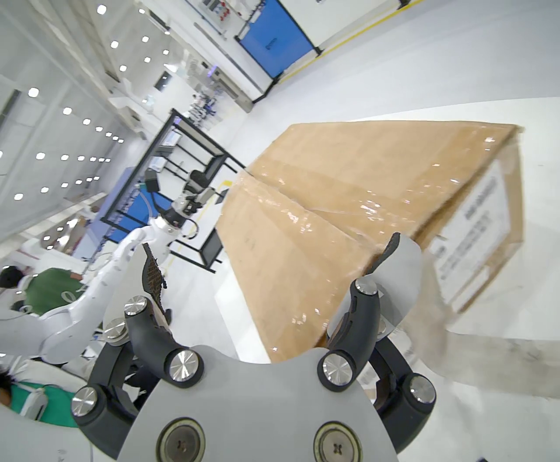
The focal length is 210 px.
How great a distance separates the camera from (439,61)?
1.23 metres

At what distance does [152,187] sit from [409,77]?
71.91 inches

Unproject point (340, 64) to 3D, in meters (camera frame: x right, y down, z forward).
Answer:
(0.855, -1.901, 2.372)

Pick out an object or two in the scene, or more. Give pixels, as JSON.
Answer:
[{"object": "white label", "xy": [481, 228]}]

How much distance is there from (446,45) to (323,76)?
156.7 cm

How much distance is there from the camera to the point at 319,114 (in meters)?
2.14

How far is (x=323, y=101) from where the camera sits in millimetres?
2208

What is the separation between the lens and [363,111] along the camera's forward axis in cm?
161.3

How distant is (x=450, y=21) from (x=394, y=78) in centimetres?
55.8

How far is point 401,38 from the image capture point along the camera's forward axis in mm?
1657

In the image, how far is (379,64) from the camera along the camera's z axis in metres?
1.74

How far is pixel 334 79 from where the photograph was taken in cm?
228.6

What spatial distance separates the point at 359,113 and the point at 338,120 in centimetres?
23.1

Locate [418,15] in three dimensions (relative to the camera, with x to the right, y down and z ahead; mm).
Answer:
(1343, -1854, 1618)

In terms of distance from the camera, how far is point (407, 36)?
161.2 centimetres
